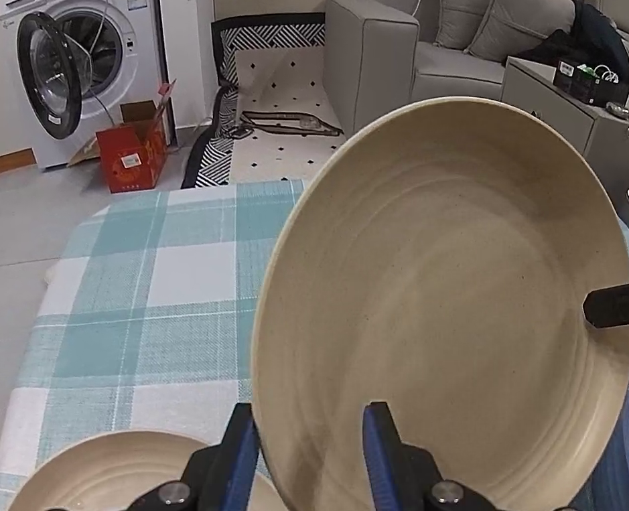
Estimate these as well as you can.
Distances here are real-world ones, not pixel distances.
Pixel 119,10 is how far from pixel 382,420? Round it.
1.53 metres
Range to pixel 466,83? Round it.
1.24 metres
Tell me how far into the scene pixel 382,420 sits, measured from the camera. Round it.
0.10 metres
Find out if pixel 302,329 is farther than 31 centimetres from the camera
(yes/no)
no
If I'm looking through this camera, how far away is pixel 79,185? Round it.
1.35 metres
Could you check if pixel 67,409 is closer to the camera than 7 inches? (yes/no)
no
